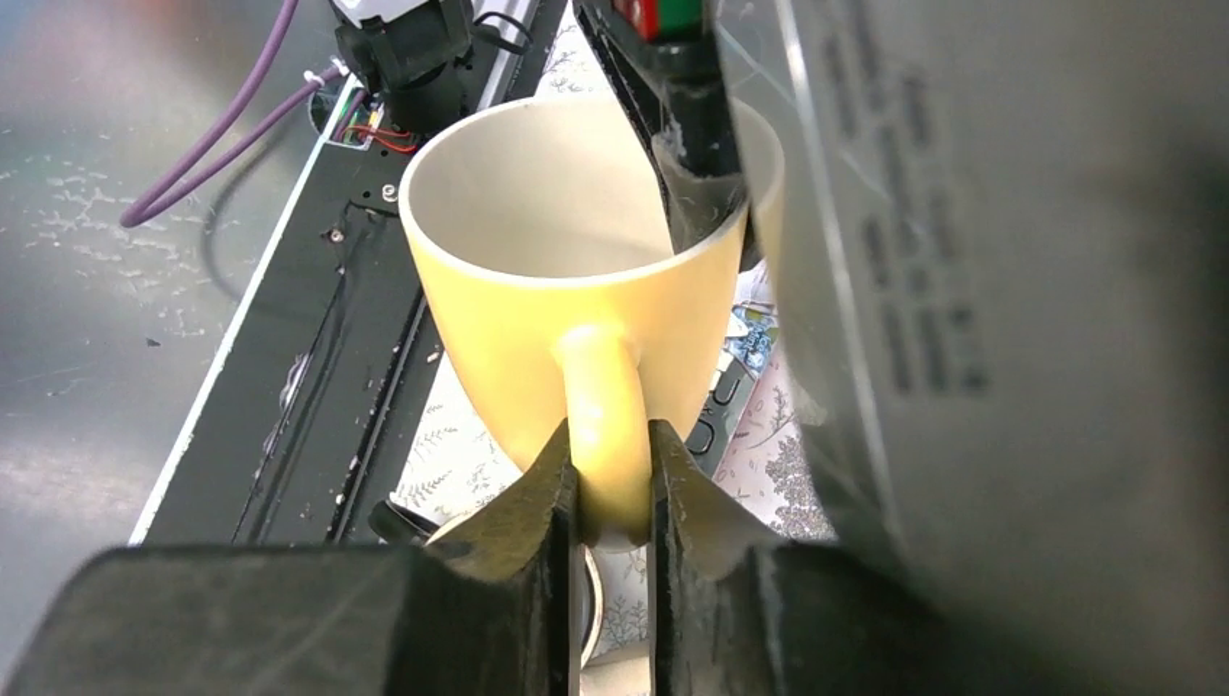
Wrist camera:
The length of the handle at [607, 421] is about 4 cm.
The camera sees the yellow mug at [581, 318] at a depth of 12 cm.
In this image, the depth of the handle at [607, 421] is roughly 11 cm.
